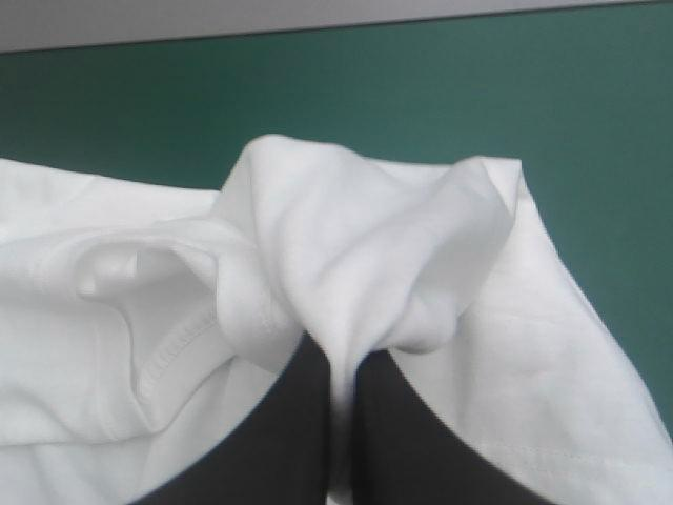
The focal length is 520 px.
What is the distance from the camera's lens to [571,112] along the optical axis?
25.3 cm

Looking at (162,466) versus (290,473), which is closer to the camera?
(290,473)

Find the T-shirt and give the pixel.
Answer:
[347, 243]

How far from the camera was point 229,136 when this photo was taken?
290 mm

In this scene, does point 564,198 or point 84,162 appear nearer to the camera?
point 564,198

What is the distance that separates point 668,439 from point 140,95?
310 mm

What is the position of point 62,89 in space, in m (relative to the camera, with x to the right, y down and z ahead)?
(-0.171, -0.087, 0.329)

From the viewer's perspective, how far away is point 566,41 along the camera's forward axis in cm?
26.6

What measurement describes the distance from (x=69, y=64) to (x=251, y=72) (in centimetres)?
12.7

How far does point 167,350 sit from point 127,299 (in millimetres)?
30

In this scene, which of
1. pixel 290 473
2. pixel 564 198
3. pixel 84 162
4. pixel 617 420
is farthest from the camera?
pixel 84 162

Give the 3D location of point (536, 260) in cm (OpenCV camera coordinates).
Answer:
(8.4, 1.3, 21.7)

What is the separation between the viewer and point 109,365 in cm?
24.2

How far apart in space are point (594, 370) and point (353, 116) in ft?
0.539

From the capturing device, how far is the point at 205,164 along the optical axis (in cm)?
28.7

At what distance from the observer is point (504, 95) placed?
0.263 m

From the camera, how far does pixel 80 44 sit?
33.8 centimetres

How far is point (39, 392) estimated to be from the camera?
245 mm
